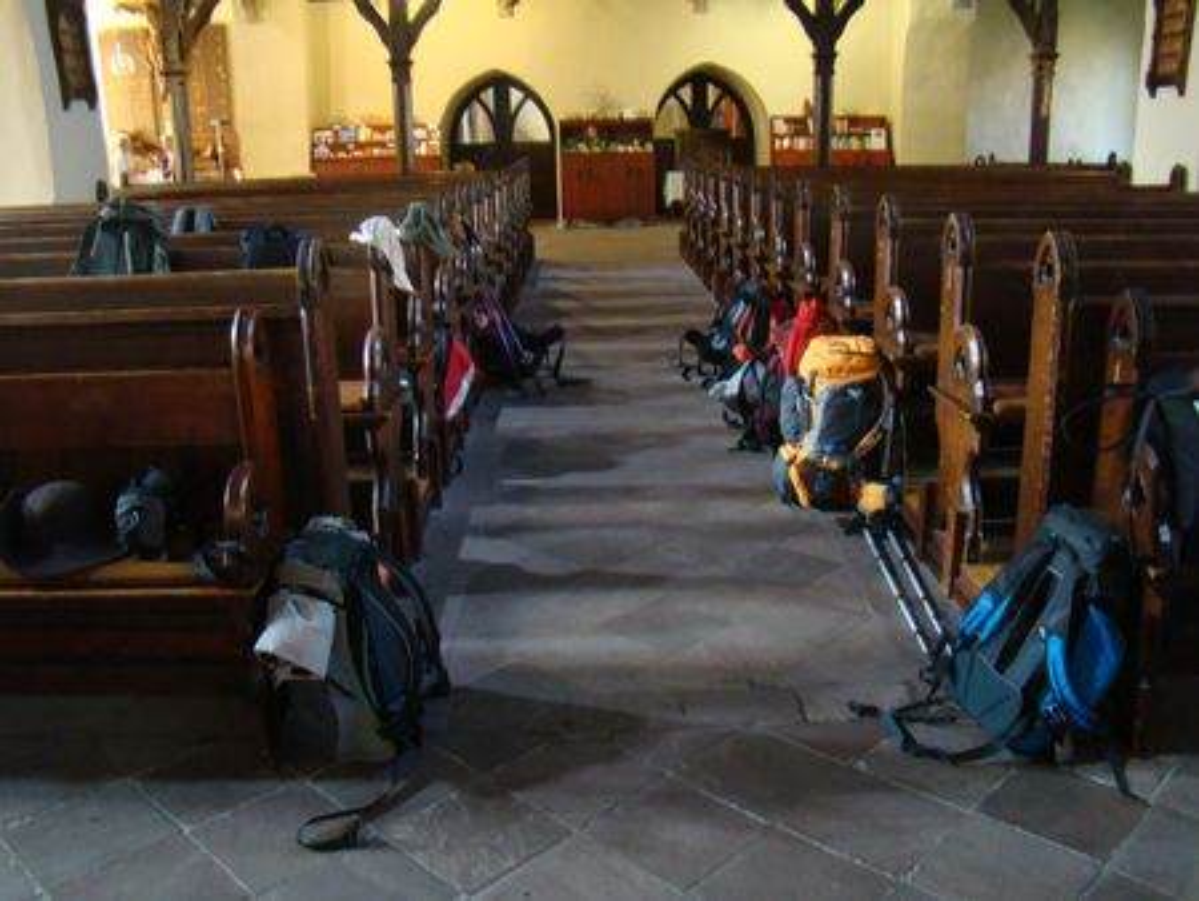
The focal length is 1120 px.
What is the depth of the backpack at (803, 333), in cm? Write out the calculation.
Edge pixels: (818, 295), (783, 378)
Real size ≈ 33.9 cm
Apparent size = sqrt((818 - 783)^2 + (378 - 295)^2) = 90 px
Distance from the camera = focal length * real size / apparent size = 1120 * 33.9 / 90 = 421.9 cm
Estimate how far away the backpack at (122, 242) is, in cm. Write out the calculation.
Edge pixels: (75, 257), (171, 257)
Real size ≈ 28.0 cm
Apparent size = 171 - 75 = 96 px
Distance from the camera = focal length * real size / apparent size = 1120 * 28.0 / 96 = 326.7 cm
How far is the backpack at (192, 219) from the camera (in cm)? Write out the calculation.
Edge pixels: (168, 226), (216, 223)
Real size ≈ 17.1 cm
Apparent size = sqrt((216 - 168)^2 + (226 - 223)^2) = 48 px
Distance from the camera = focal length * real size / apparent size = 1120 * 17.1 / 48 = 399.0 cm
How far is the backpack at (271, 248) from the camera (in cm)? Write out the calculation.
Edge pixels: (240, 240), (302, 240)
Real size ≈ 18.2 cm
Apparent size = 302 - 240 = 62 px
Distance from the camera = focal length * real size / apparent size = 1120 * 18.2 / 62 = 328.8 cm
